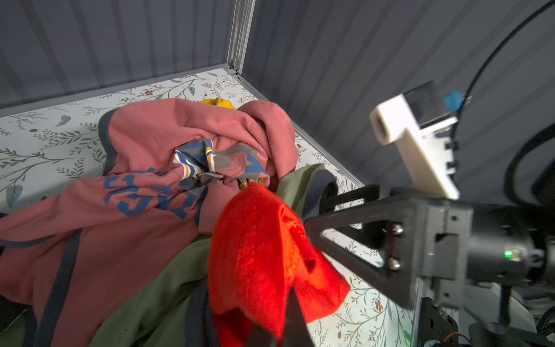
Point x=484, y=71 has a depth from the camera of 0.342m.
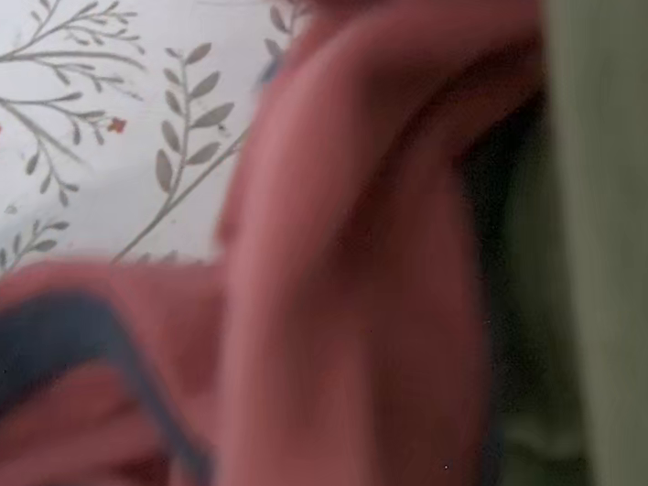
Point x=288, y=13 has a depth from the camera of 0.174m.
